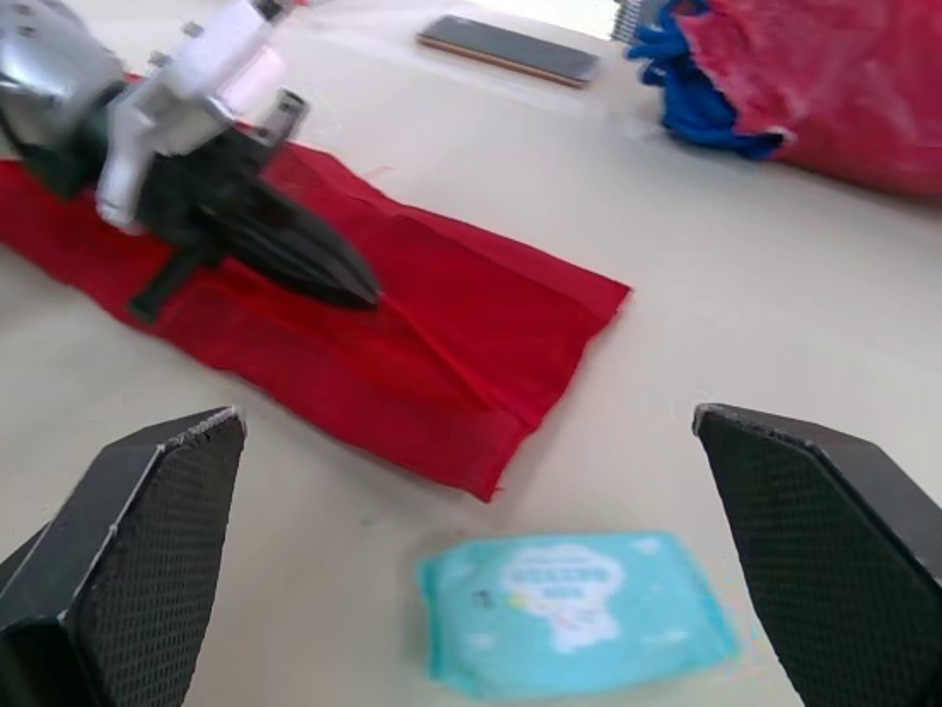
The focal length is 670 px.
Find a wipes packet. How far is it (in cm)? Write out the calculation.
Position in the image: (577, 607)
Opposite edges: (570, 535), (585, 694)
Size in the image = √((585 - 570)² + (694 - 535)²) = 160 px
Actual size ≈ 4.8 cm
Distance from the camera = focal length × actual size / size in the image = 670 × 4.8 / 160 = 20.1 cm
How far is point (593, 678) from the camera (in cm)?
20.3
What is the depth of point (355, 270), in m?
0.30
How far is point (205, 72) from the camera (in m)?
0.23
